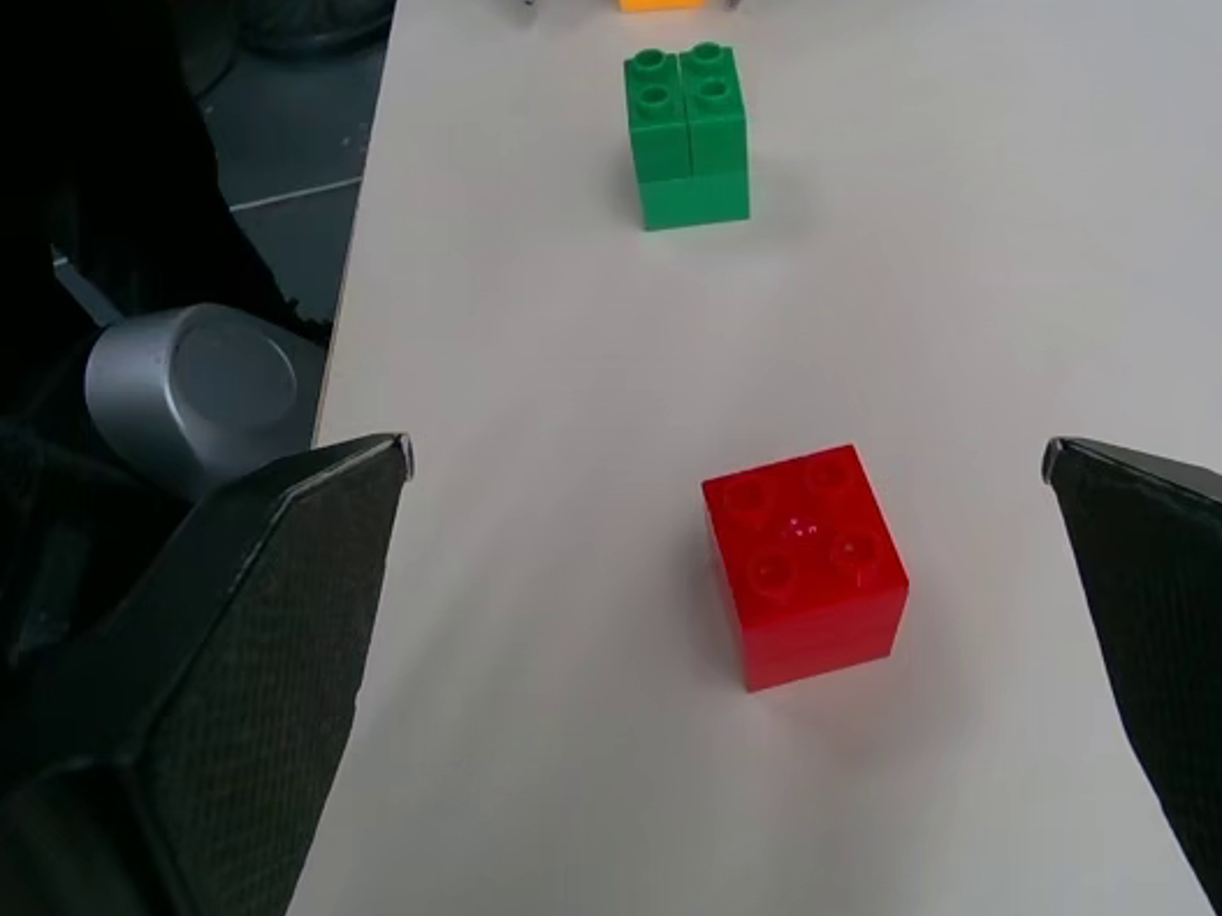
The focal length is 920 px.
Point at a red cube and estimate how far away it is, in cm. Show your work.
Pixel: (812, 578)
Edge pixels: (723, 587), (892, 544)
Size in pixels = sqrt((892 - 723)**2 + (587 - 544)**2) = 174 px
Real size ~ 3.0 cm
Depth = focal length * real size / size in pixels = 920 * 3.0 / 174 = 15.9 cm
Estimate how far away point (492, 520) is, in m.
0.214
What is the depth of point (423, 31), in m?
0.339
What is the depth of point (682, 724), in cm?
18.3
